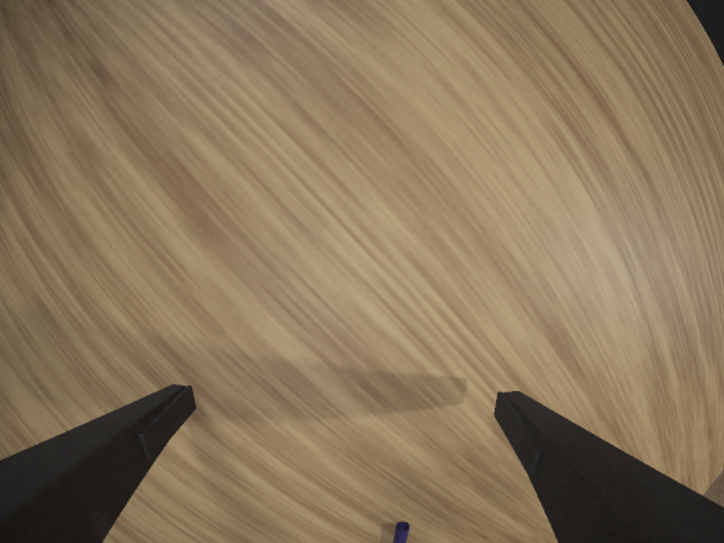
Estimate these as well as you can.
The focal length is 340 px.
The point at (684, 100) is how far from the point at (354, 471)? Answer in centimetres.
Around 22.3 cm
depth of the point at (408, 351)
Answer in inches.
Around 4.2 in
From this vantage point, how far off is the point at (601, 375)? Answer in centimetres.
Around 11.4 cm
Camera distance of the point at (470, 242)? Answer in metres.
Around 0.101 m
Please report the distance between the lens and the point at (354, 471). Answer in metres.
Around 0.114 m
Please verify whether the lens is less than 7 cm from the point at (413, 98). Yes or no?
No
